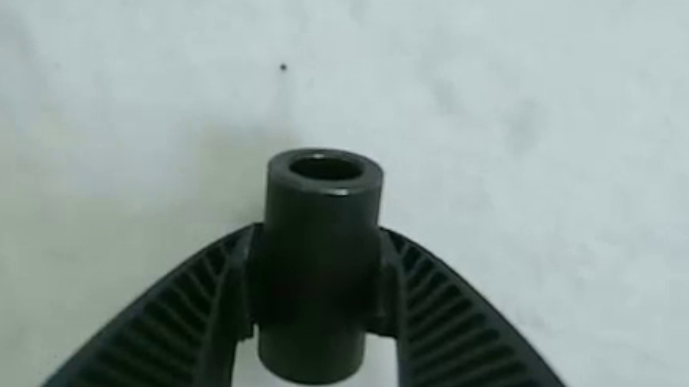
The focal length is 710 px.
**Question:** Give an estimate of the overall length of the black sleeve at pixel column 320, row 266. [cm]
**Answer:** I'd put the black sleeve at pixel column 320, row 266 at 4.0 centimetres.

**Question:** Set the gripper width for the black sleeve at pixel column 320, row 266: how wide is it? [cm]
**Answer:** I'd put it at 2.5 centimetres.

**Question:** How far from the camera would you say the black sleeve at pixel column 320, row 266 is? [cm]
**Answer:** It's about 11.3 centimetres away.

